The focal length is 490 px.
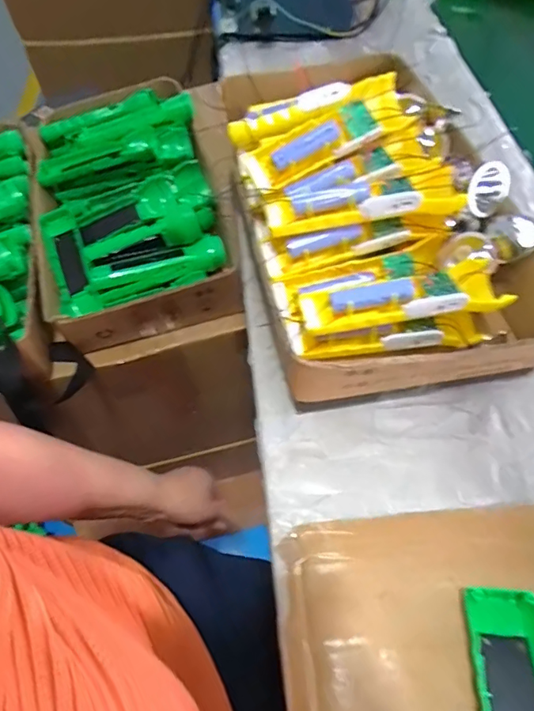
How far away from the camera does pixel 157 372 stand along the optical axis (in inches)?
24.00

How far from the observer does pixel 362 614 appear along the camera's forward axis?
329mm

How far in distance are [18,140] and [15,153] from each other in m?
0.023

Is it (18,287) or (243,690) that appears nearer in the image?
(243,690)

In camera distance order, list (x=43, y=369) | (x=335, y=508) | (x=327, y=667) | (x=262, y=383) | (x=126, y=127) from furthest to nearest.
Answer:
(x=126, y=127) → (x=43, y=369) → (x=262, y=383) → (x=335, y=508) → (x=327, y=667)

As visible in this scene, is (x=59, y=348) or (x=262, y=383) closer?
(x=262, y=383)

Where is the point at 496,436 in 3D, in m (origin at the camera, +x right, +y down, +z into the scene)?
(0.181, 0.066, 0.408)

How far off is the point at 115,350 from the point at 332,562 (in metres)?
0.358

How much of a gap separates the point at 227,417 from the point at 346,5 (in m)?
0.632

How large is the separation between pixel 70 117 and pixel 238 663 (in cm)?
72.3

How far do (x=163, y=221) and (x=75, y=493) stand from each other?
332 millimetres

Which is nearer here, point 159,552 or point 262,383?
point 262,383

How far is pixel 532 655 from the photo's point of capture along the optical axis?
0.309 meters

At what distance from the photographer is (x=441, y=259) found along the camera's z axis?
442 millimetres

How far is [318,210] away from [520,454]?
0.255m

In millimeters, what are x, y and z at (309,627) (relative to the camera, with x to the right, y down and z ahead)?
(27, 182, 326)

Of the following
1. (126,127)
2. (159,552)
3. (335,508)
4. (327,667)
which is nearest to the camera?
(327,667)

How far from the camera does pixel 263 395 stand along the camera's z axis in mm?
429

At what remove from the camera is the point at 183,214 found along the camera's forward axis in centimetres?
59.9

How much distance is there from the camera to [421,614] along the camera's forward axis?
0.328m

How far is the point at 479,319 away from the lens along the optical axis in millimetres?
440

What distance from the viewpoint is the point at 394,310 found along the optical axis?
16.17 inches

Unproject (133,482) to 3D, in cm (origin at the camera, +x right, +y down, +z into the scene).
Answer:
(-13.3, 12.6, 46.8)
